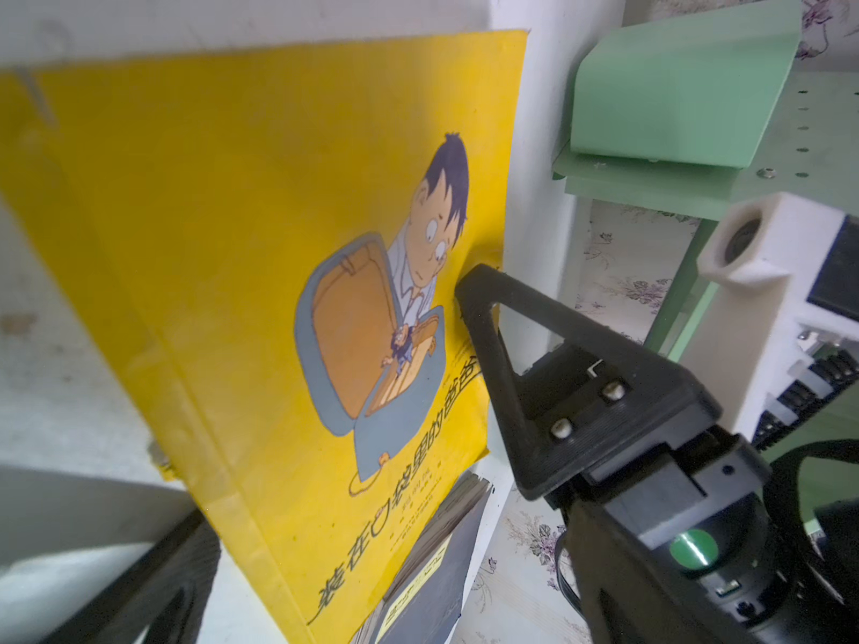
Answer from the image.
Cropping slivers off the image's lower edge, which object is lost sooner, the yellow label near (441, 551) or the yellow book near (259, 204)?
the yellow label
Would a left-to-right scan of this photo reach the yellow book near (259, 204) before the yellow label near (441, 551)?
yes
If a marble started at the yellow book near (259, 204) and rolled straight toward the left edge of the photo, would it cross the photo's centre line?
no
If the photo is revealed on screen with an upward wipe, which of the yellow label near (441, 551) or the yellow book near (259, 204) shows up first?
the yellow label
